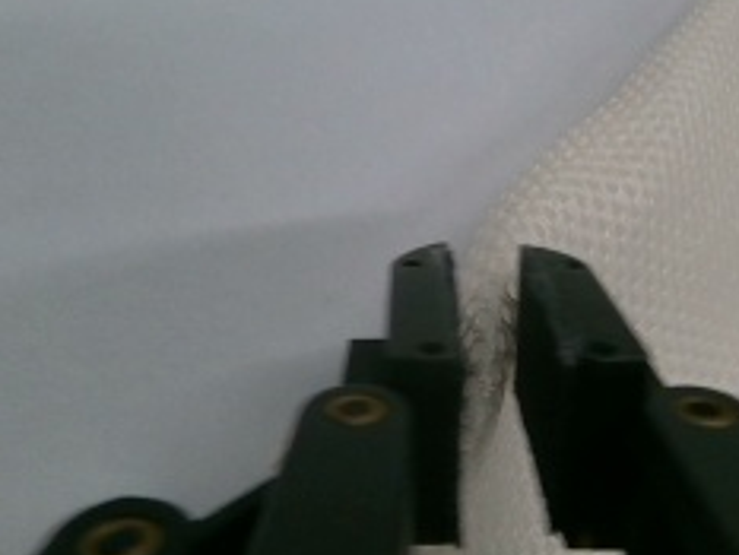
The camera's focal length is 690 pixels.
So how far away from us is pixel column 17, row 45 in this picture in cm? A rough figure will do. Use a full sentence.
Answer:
The distance from the camera to pixel column 17, row 45 comes out to 14 cm.
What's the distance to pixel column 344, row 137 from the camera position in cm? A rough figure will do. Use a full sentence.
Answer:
The distance between the lens and pixel column 344, row 137 is 15 cm.
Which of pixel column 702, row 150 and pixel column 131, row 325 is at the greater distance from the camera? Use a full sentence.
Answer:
In terms of distance to the camera, between pixel column 702, row 150 and pixel column 131, row 325 the larger belongs to pixel column 702, row 150.
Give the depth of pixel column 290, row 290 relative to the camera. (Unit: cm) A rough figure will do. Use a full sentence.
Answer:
The distance from the camera to pixel column 290, row 290 is 13 cm.
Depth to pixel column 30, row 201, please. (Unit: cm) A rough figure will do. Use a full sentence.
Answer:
As far as I can tell, pixel column 30, row 201 is 13 cm from the camera.
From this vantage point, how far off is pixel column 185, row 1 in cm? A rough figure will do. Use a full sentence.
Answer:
In camera coordinates, pixel column 185, row 1 has a depth of 15 cm.
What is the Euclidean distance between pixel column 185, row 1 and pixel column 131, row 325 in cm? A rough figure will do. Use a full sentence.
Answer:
A straight line from pixel column 185, row 1 to pixel column 131, row 325 would be 7 cm long.
